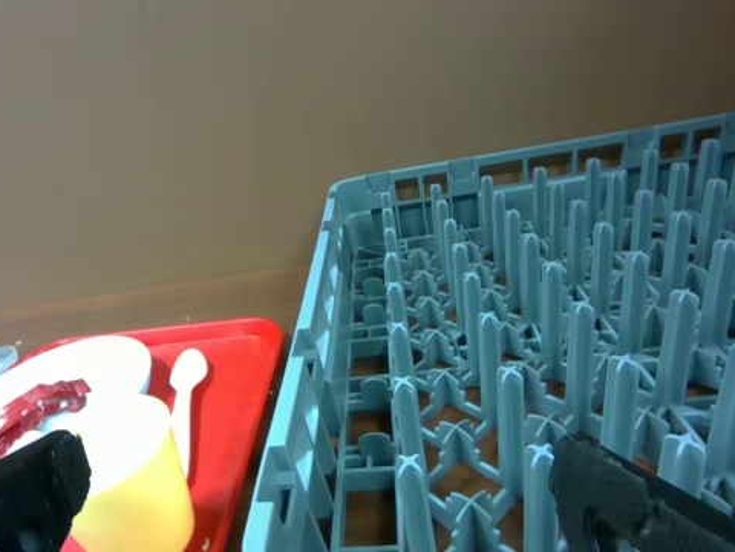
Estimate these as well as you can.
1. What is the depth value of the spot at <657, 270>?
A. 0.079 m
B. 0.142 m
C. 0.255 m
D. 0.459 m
D. 0.459 m
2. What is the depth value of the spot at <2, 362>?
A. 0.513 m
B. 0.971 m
A. 0.513 m
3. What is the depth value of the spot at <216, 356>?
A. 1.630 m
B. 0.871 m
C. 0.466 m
C. 0.466 m
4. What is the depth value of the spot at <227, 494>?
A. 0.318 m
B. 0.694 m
A. 0.318 m
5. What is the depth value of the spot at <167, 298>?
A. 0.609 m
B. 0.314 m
A. 0.609 m
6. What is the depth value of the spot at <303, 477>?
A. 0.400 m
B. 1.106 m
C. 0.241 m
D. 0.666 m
C. 0.241 m
